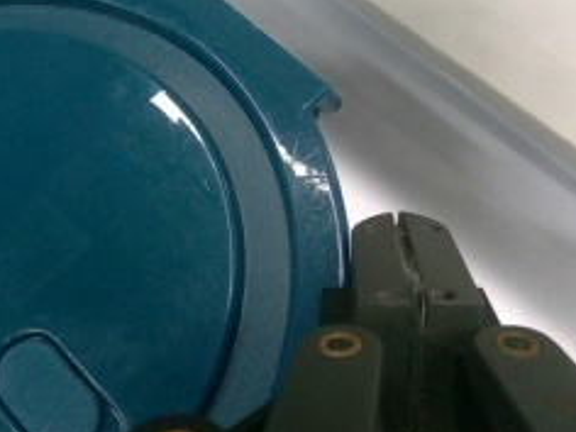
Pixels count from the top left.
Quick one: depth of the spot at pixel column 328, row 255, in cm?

9.7 centimeters.

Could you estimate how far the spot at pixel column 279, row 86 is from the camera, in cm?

11.1 centimeters.

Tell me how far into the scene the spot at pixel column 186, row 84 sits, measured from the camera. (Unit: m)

0.114 meters.

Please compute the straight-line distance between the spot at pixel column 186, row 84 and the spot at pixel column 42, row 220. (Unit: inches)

1.5 inches.

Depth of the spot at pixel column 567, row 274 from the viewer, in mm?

156 millimeters.

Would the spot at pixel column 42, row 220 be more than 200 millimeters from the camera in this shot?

No.

